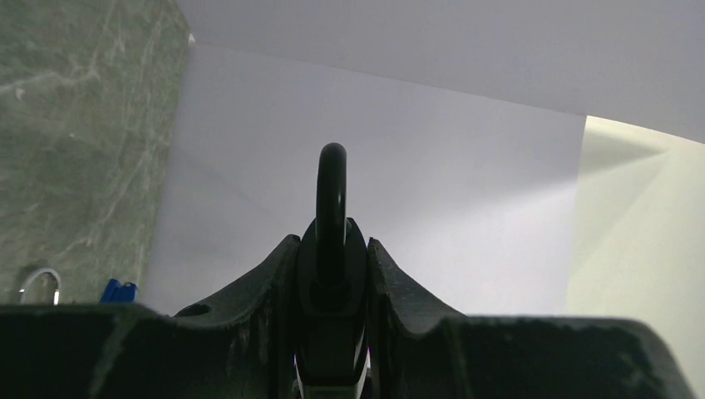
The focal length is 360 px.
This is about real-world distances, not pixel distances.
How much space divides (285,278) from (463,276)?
725mm

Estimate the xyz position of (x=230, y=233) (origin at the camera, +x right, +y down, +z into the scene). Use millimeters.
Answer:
(-235, 63, 698)

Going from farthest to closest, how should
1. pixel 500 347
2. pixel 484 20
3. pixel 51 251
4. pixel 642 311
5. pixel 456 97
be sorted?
pixel 642 311
pixel 456 97
pixel 484 20
pixel 51 251
pixel 500 347

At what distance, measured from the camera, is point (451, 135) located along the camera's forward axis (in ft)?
2.57

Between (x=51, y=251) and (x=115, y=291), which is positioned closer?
(x=51, y=251)

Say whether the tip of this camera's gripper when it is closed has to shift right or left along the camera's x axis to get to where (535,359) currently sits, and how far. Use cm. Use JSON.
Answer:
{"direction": "right", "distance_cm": 2.3}

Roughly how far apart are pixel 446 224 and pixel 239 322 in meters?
0.74

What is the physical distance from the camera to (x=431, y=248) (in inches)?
29.84

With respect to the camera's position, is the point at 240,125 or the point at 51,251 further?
the point at 240,125

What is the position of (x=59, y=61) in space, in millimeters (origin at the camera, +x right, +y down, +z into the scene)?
(-280, -134, 341)

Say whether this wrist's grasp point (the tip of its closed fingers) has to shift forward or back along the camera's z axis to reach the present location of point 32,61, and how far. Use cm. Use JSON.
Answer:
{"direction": "forward", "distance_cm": 16.0}

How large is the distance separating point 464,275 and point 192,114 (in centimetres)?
64.8

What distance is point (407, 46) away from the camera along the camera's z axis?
653mm

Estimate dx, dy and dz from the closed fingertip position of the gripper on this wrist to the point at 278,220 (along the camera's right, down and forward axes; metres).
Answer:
(-0.138, 0.020, 0.565)

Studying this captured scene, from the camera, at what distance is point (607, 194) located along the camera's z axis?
867mm

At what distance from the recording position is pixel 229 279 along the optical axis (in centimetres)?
69.2

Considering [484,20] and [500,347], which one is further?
[484,20]

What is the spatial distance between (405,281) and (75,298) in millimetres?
476

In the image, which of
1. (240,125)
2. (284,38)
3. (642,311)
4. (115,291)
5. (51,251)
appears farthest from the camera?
(642,311)

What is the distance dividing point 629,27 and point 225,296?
68.8 centimetres

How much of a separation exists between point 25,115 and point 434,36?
56.8 cm

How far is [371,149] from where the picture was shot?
754mm

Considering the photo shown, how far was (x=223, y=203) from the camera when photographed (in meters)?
0.70

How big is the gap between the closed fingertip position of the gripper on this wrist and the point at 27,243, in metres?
0.35

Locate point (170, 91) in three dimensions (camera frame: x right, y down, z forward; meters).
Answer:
(-0.310, -0.188, 0.609)

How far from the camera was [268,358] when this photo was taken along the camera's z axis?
7.4cm

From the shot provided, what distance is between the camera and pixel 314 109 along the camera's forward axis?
742 mm
